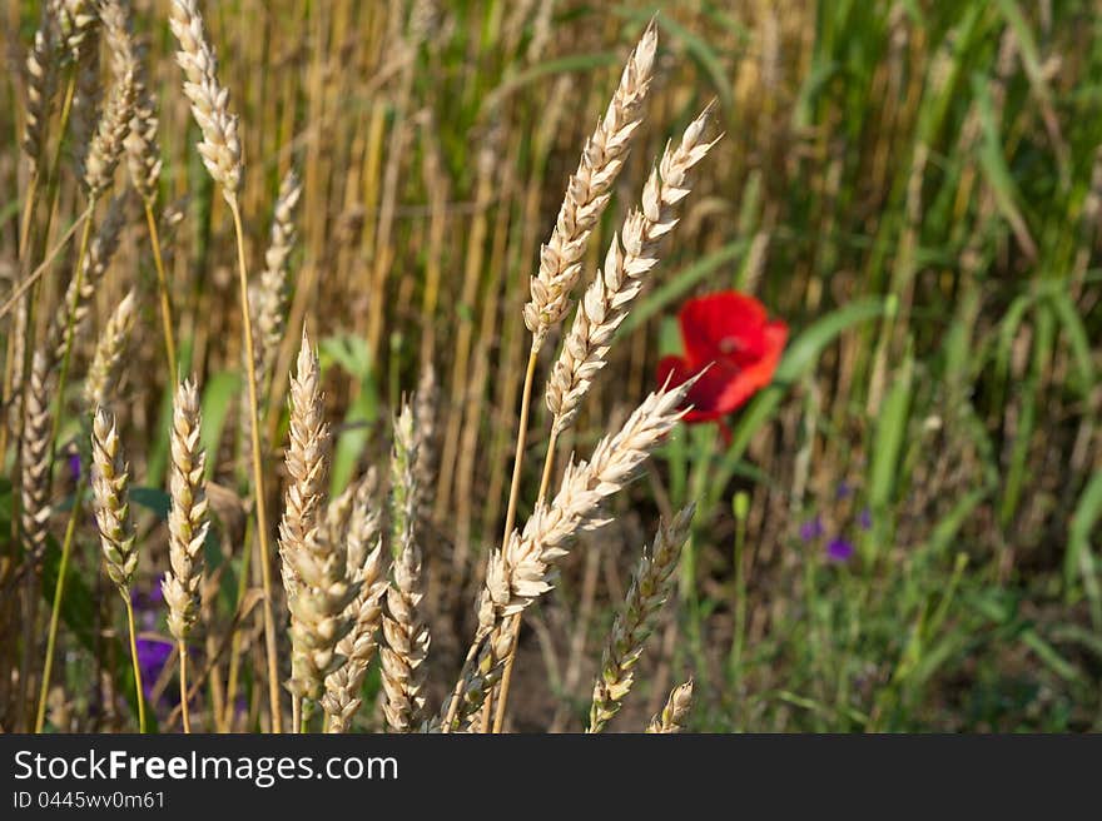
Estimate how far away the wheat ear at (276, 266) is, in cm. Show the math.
Opposite edges: (290, 168), (259, 388)
Real size ≈ 6.8 cm
Size in the image = √((290 - 259)² + (388 - 168)²) = 222 px
Focal length ≈ 4270 px
Distance = focal length · real size / size in the image = 4270 · 6.8 / 222 = 130.8 cm
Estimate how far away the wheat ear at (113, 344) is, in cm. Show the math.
Opposite edges: (132, 290), (86, 410)
Real size ≈ 3.9 cm
Size in the image = √((132 - 86)² + (410 - 290)²) = 129 px
Distance = focal length · real size / size in the image = 4270 · 3.9 / 129 = 129.1 cm
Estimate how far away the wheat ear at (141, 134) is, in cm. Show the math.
Opposite edges: (133, 45), (148, 204)
Real size ≈ 4.8 cm
Size in the image = √((148 - 133)² + (204 - 45)²) = 160 px
Distance = focal length · real size / size in the image = 4270 · 4.8 / 160 = 128.1 cm
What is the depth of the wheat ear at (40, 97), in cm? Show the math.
Opposite edges: (47, 0), (29, 171)
Real size ≈ 5.2 cm
Size in the image = √((47 - 29)² + (171 - 0)²) = 172 px
Distance = focal length · real size / size in the image = 4270 · 5.2 / 172 = 129.1 cm
